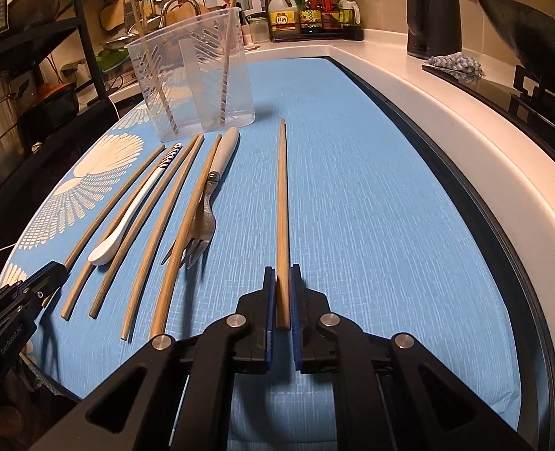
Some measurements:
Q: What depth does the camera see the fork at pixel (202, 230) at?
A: 0.162 m
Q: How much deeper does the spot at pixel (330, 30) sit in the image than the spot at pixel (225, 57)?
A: 0.590 m
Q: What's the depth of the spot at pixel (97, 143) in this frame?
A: 0.345 m
